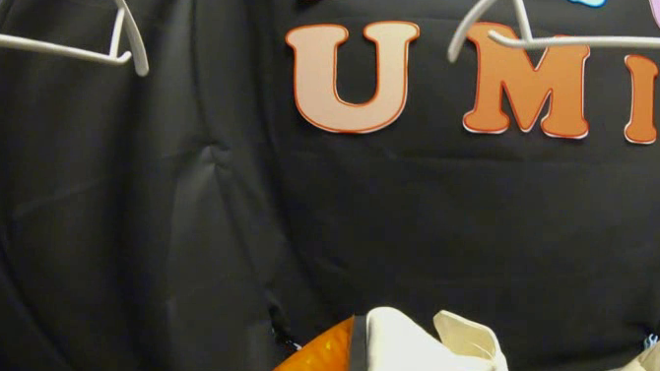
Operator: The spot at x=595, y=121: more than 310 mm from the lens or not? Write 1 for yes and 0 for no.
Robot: 1
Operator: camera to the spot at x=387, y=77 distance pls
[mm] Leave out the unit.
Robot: 647
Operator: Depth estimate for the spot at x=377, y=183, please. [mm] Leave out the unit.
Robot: 724
